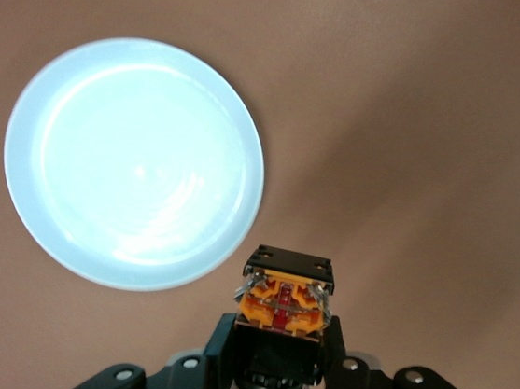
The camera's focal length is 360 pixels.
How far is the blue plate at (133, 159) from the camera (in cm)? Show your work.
Real size ≈ 18.7 cm
Opposite edges: (134, 38), (134, 289)
Size in pixels = 289 - 38 = 251 px
Distance from the camera = focal length × real size / size in pixels = 360 × 18.7 / 251 = 26.8 cm
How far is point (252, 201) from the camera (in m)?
0.288
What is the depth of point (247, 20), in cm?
28.1
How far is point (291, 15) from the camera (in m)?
0.285
